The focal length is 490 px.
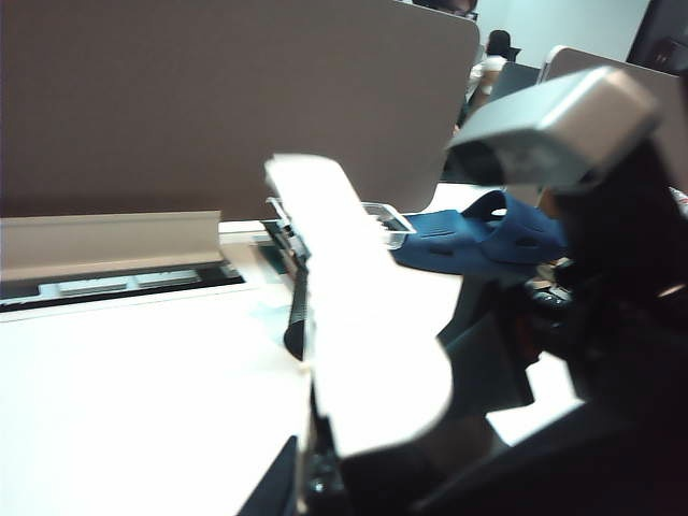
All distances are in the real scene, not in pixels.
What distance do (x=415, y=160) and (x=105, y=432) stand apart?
630 mm

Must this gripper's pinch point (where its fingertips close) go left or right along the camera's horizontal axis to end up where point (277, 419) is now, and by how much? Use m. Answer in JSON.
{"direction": "left", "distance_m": 0.055}

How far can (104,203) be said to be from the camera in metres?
0.602

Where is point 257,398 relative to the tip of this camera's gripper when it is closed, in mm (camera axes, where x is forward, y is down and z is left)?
(338, 85, 76)

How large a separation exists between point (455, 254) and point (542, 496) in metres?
0.614

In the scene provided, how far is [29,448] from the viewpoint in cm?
34.7

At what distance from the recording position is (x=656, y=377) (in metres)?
0.129

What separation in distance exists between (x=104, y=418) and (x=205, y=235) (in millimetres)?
309

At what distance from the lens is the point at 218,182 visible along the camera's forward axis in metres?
0.666

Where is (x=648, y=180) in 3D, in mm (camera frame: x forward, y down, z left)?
(157, -25, -95)

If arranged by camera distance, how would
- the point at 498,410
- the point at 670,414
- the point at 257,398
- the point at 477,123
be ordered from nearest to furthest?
the point at 670,414, the point at 477,123, the point at 498,410, the point at 257,398

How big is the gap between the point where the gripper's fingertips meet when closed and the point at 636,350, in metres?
0.100

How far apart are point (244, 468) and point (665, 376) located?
31.5 cm

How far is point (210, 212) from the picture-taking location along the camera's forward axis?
64.4 centimetres

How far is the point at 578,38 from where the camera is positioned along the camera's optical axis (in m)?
4.805

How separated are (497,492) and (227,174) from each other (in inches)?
23.77

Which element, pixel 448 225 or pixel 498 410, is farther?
pixel 448 225

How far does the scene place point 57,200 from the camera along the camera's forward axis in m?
0.571

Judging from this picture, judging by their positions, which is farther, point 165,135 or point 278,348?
point 165,135

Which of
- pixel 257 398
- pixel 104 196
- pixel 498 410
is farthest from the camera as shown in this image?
pixel 104 196

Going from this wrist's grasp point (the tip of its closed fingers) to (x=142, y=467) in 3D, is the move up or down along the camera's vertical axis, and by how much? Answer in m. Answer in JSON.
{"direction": "down", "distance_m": 0.111}

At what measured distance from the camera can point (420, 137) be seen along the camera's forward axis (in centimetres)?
81.9

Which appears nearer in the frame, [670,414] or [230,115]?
[670,414]

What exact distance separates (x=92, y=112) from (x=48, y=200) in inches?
4.56

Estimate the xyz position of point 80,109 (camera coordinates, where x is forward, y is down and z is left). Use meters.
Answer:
(0.537, -0.164, 0.299)

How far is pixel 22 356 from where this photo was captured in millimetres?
424

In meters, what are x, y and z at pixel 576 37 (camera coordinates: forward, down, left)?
(4.810, -2.181, -2.191)
